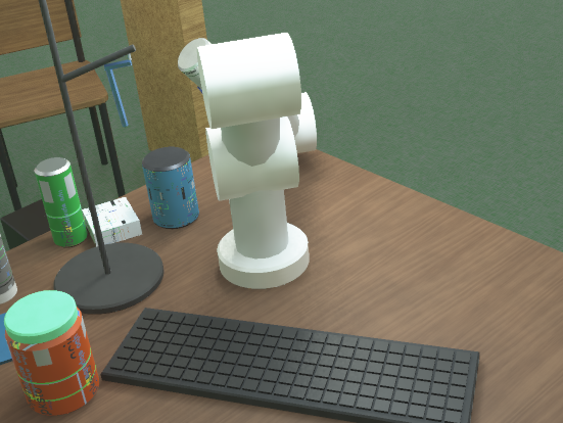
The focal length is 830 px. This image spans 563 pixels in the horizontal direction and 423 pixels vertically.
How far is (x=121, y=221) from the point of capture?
1.266m

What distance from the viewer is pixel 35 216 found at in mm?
2682

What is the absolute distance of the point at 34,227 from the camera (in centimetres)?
262.3

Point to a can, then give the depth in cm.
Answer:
(171,187), 124.3 cm

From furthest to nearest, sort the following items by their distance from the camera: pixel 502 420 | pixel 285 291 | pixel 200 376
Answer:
pixel 285 291 → pixel 200 376 → pixel 502 420

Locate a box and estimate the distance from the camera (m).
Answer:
[113,221], 1.267 m

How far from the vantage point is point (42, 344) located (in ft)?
2.972

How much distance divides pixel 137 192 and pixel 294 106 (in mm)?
515

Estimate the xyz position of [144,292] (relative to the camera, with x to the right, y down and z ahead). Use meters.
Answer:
(-0.188, 0.112, 1.133)

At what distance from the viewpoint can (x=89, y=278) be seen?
1.169 meters

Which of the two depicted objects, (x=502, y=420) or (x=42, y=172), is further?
(x=42, y=172)

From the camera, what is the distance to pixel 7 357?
105.3 centimetres

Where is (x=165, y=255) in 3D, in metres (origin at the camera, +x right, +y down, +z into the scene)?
(-0.173, 0.066, 1.226)

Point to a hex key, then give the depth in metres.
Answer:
(114, 88), 1.028 metres

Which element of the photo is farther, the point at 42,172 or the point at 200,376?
the point at 42,172

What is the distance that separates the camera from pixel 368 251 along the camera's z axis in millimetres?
1191

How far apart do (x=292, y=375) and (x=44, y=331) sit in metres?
0.286

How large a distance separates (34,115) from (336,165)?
1.734 m

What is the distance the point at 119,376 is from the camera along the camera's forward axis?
0.994 metres

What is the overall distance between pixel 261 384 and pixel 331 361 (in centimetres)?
8.9
